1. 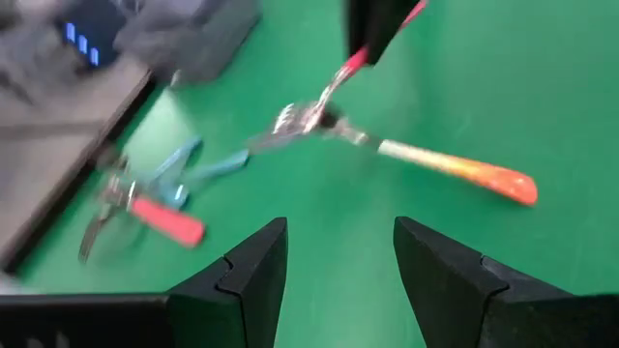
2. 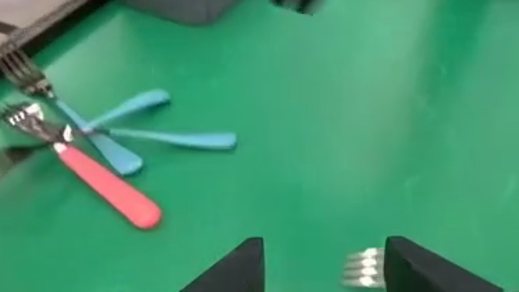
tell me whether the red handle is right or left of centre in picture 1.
left
